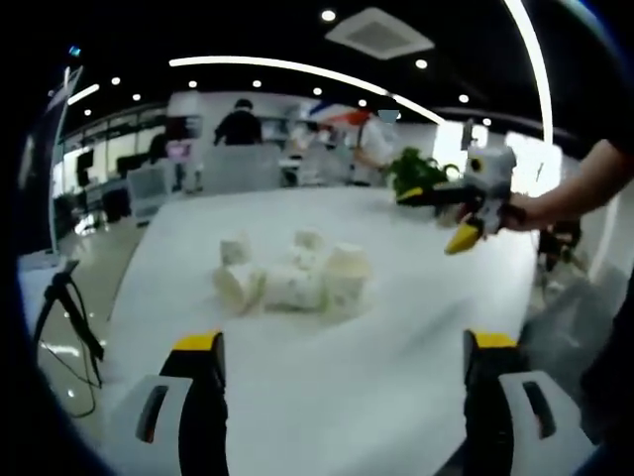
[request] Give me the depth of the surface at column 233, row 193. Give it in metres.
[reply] That's 0.980 metres.
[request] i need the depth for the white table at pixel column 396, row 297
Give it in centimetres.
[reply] That's 37.0 centimetres.
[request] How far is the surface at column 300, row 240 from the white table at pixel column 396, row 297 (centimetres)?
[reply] Roughly 20.8 centimetres in a straight line.
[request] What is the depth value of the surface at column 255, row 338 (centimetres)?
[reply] 25.1 centimetres from the camera.
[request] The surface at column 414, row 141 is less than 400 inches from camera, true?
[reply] yep
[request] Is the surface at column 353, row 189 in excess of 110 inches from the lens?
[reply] nope
